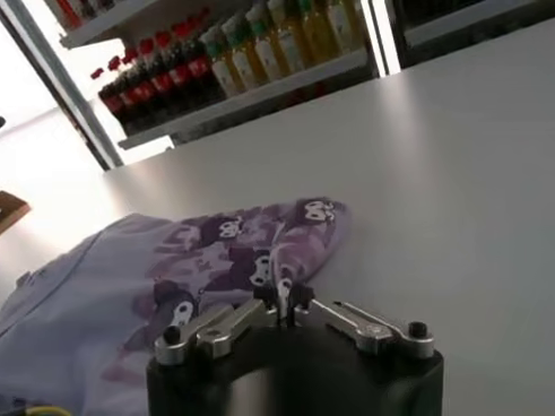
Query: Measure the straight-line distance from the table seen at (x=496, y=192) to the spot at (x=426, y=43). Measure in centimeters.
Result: Just about 98.2 centimeters.
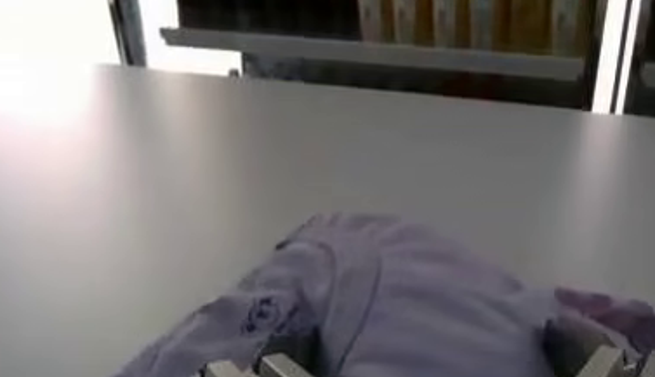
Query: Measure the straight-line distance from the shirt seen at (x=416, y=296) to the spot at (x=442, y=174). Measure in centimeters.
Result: Just about 16.4 centimeters.
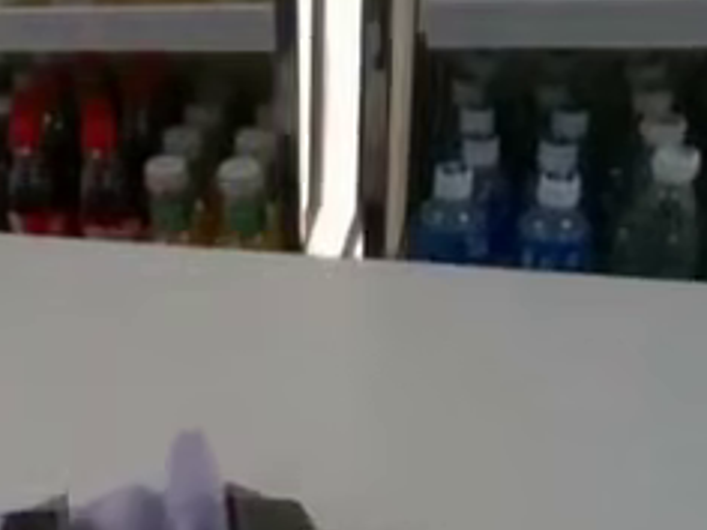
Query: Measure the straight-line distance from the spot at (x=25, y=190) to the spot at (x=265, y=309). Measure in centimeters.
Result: Just about 68.8 centimeters.
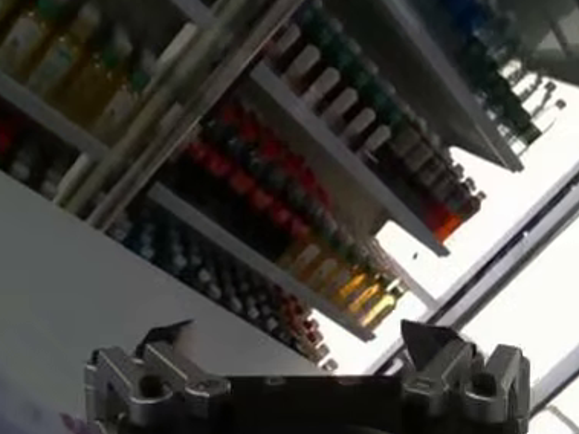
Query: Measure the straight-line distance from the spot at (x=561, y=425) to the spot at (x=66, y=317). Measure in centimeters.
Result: Just about 389.8 centimeters.
